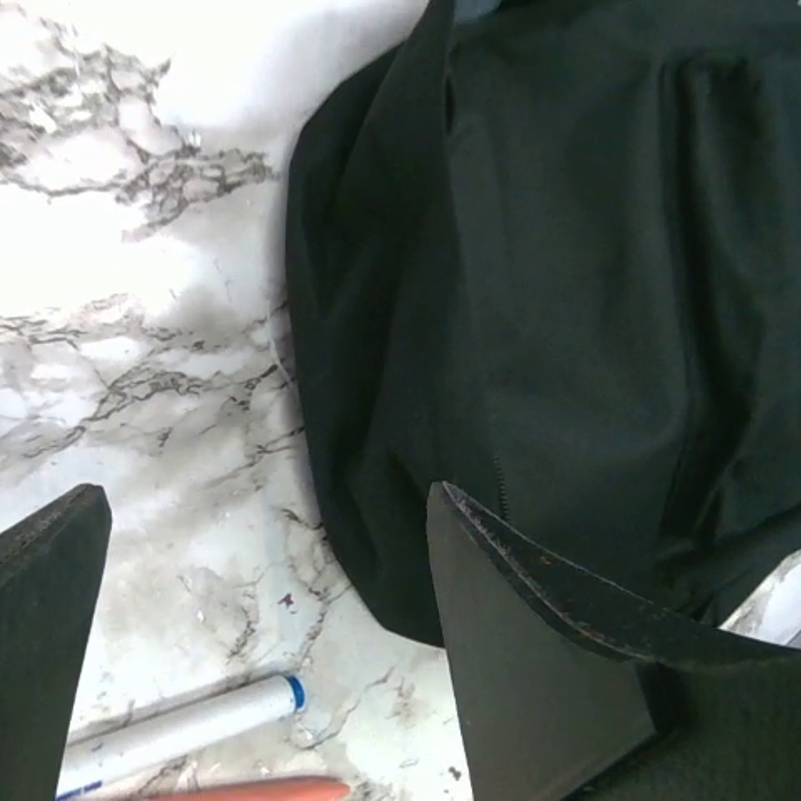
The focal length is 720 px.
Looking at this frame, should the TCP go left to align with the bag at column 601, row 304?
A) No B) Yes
A) No

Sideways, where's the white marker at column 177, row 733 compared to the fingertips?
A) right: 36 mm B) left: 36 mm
B) left: 36 mm

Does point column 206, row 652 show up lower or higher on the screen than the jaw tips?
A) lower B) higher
A) lower

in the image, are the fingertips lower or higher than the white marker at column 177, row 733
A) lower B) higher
B) higher

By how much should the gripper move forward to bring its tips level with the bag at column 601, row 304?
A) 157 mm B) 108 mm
A) 157 mm

